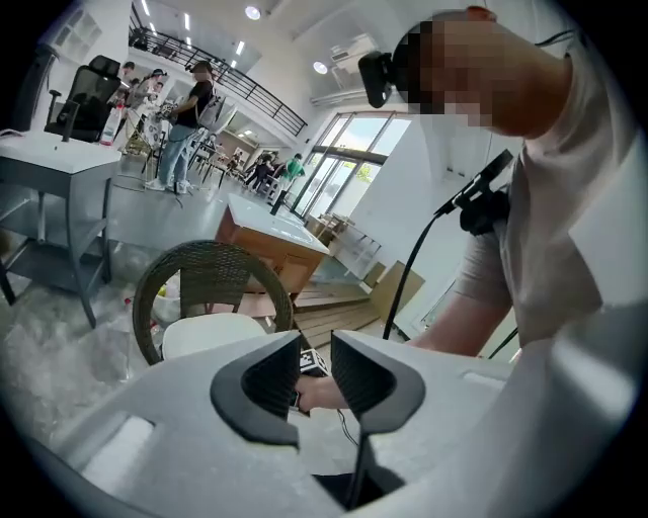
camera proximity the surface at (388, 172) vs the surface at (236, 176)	surface at (388, 172)
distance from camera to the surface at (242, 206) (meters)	0.74
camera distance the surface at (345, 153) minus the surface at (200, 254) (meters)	3.76
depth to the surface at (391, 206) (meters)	2.90
